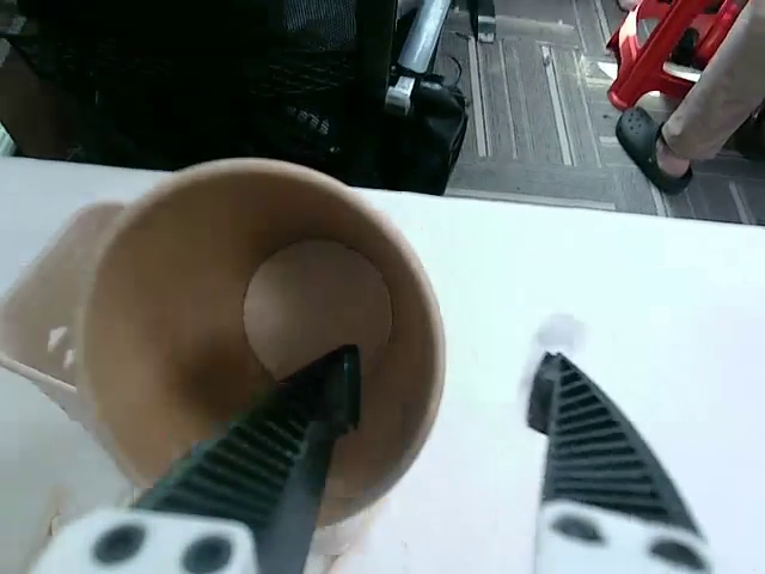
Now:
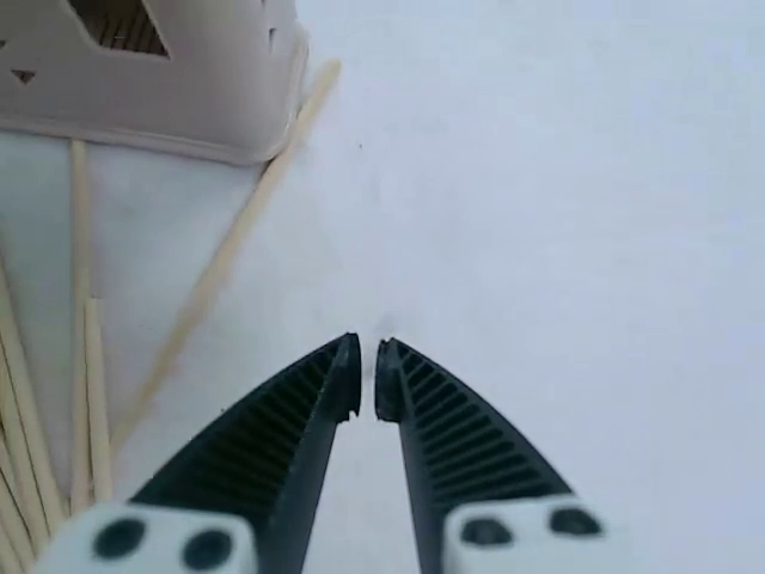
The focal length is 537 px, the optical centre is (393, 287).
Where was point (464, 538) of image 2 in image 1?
on the gripper
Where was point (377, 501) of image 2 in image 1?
out of view
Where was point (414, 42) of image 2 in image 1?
[453, 447]
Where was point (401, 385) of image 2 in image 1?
on the gripper
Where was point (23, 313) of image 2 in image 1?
out of view
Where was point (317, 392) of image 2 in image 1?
on the gripper
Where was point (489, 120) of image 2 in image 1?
[501, 519]
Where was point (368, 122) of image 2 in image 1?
[414, 508]
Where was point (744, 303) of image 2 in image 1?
out of view
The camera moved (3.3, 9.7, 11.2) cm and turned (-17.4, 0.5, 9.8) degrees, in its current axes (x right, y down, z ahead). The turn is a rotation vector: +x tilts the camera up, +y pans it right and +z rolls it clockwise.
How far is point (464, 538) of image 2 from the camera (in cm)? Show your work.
Match in image 1: it moves with the camera, so can't triangulate
Depth: about 7.4 cm
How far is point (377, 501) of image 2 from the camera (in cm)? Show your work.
Match in image 1: out of view, so can't triangulate
Depth: about 20.0 cm
